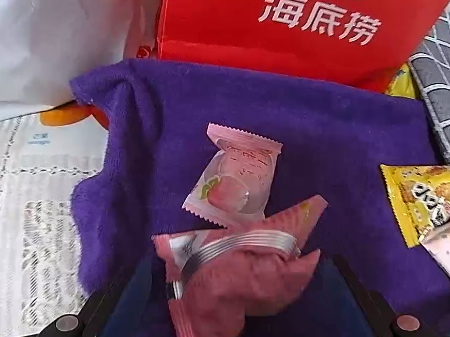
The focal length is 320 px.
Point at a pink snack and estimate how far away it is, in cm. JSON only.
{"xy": [229, 195], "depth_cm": 18.7}
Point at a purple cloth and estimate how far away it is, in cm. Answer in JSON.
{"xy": [335, 133], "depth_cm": 26.2}
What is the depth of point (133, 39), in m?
0.23
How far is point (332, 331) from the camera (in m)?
0.17
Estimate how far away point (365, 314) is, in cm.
7.7
